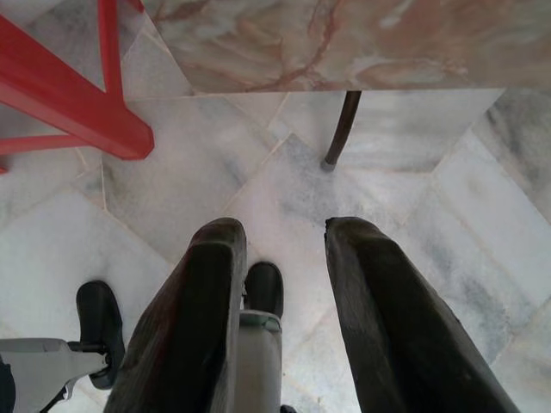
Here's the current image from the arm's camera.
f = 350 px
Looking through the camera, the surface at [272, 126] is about 26.7in away.
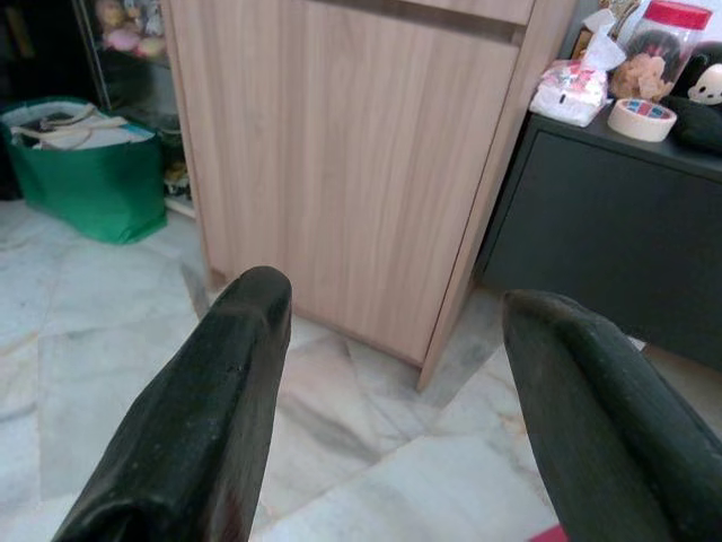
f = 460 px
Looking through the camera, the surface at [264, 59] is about 27.5in away.
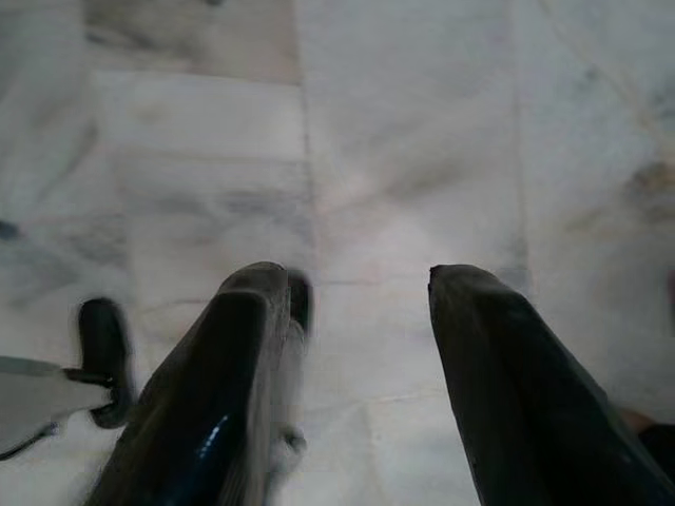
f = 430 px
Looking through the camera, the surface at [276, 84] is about 25.3in away.
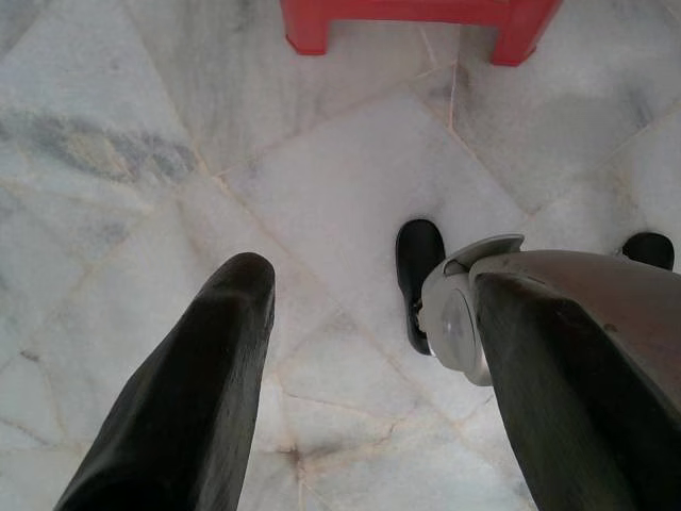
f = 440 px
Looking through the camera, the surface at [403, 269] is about 24.5in away.
